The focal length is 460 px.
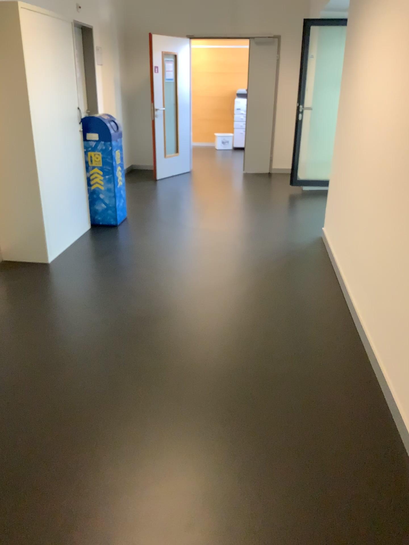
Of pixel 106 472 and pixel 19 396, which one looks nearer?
pixel 106 472

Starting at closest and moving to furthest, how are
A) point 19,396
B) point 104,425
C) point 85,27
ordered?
point 104,425, point 19,396, point 85,27

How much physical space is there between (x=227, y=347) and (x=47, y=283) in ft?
5.10

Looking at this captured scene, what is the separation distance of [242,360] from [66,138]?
8.73 feet

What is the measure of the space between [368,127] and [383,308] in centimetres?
114

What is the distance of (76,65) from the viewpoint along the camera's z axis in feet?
13.9

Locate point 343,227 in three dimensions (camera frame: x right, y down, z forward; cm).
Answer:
(106, -29, 350)

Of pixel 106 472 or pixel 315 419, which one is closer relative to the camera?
pixel 106 472

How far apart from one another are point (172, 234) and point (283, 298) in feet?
5.32

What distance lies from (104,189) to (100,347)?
235 centimetres

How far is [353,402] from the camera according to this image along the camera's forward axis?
2.16 m

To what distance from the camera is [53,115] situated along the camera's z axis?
12.2 ft

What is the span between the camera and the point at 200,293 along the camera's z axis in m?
3.25

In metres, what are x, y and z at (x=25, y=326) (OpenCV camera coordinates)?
(-1.09, 0.36, 2.81)

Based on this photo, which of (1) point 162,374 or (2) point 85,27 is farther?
(2) point 85,27

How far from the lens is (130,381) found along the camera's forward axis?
7.54 ft

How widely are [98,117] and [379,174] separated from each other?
3.00 m

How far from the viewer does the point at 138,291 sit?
3.28 metres

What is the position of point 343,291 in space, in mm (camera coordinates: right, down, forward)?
(985, 178, 3258)

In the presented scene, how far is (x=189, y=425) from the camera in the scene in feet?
6.57

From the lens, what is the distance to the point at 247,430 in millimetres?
1983

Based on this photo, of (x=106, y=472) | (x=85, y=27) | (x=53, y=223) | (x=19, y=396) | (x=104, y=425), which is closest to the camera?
(x=106, y=472)

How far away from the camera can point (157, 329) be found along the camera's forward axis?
110 inches
